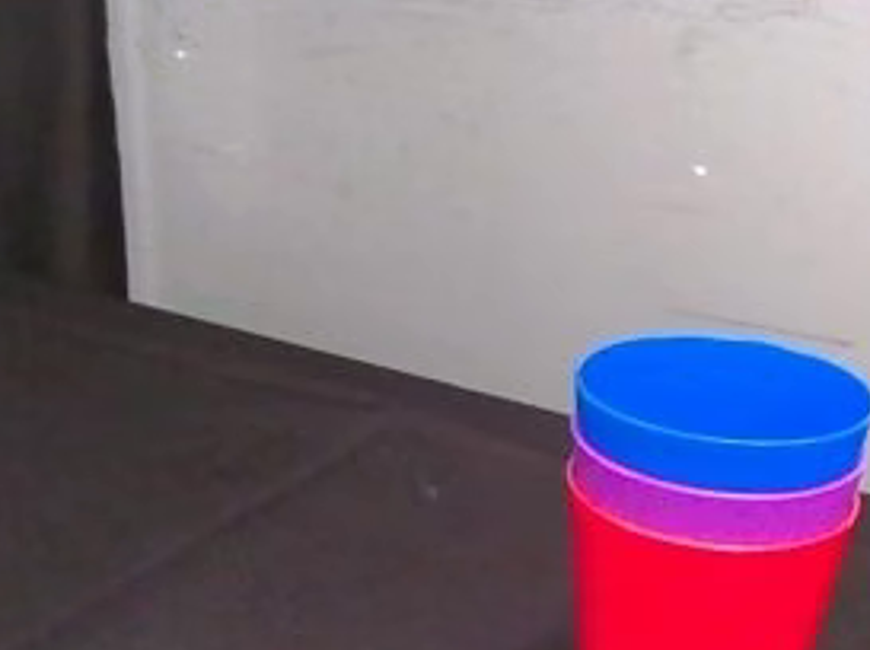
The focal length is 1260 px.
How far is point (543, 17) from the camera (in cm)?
75.9
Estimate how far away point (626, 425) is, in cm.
25.0
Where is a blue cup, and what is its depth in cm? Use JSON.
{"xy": [689, 403], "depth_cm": 29.1}
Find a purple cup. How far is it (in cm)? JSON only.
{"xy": [753, 520], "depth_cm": 24.7}
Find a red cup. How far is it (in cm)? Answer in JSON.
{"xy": [696, 632], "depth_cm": 26.0}
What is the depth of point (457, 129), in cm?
81.3
